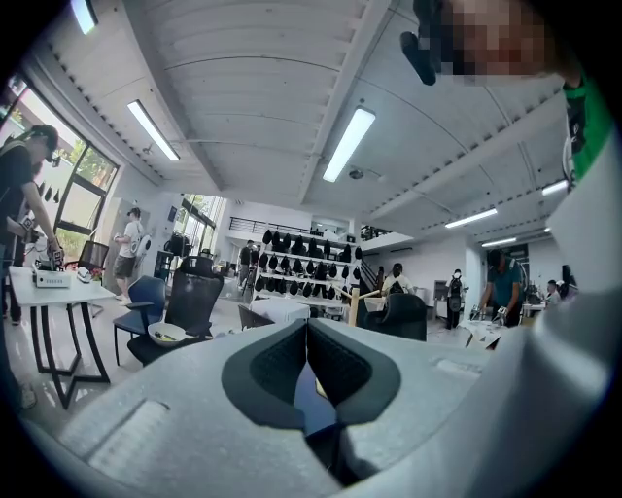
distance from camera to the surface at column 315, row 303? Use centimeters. 262.3 centimeters
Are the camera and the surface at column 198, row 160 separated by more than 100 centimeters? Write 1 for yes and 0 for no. 1
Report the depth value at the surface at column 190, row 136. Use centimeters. 153.4 centimeters
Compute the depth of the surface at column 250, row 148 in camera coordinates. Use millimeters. 1966 millimeters
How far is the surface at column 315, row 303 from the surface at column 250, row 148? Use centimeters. 288.5 centimeters
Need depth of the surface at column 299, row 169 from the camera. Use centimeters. 241.2 centimeters
